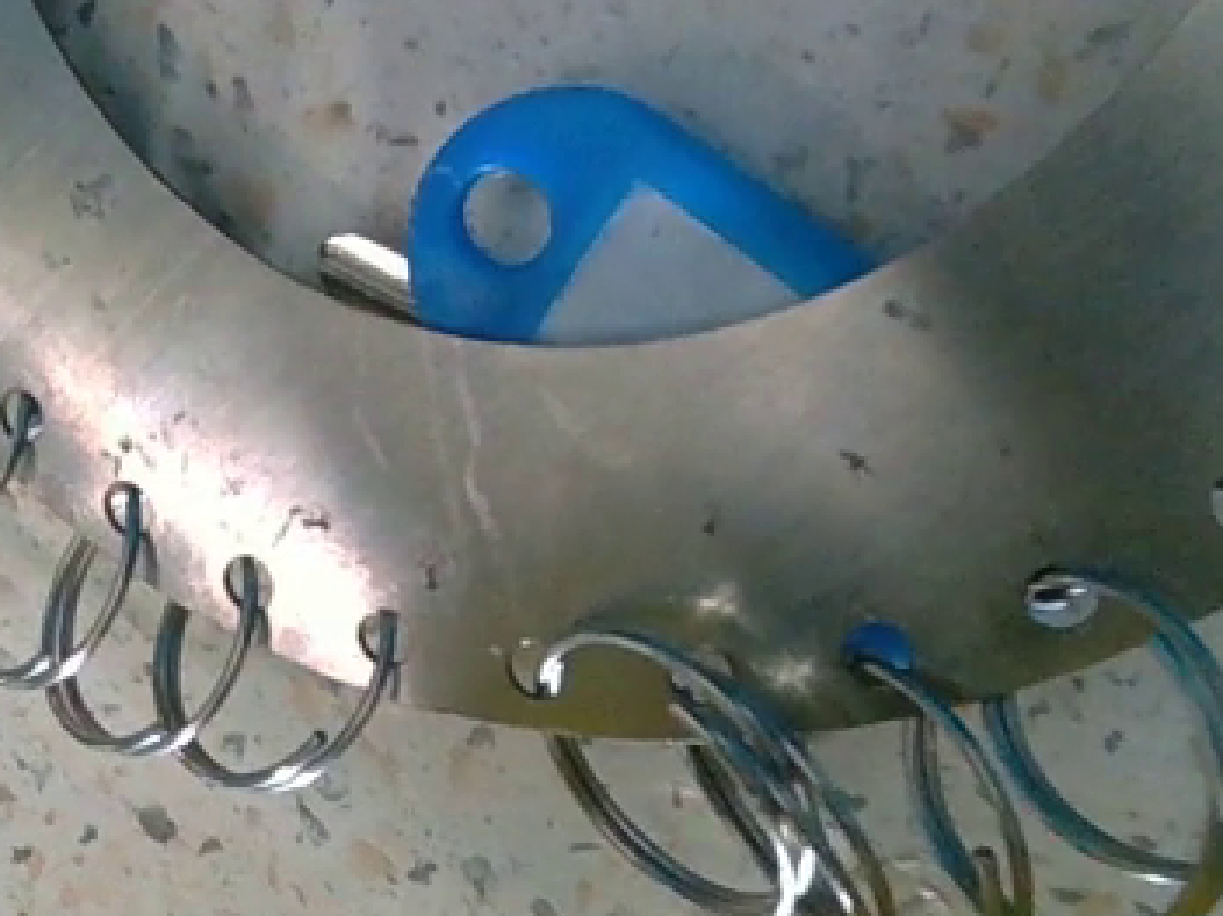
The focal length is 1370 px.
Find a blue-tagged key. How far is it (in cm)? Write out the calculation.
Location: (576, 221)
Edges: (412, 215), (813, 215)
Size in pixels = 813 - 412 = 401 px
Actual size: about 2.6 cm
Depth = focal length * actual size / size in pixels = 1370 * 2.6 / 401 = 8.9 cm
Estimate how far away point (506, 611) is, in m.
0.096
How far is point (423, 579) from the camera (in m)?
0.098
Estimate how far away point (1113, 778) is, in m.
0.092
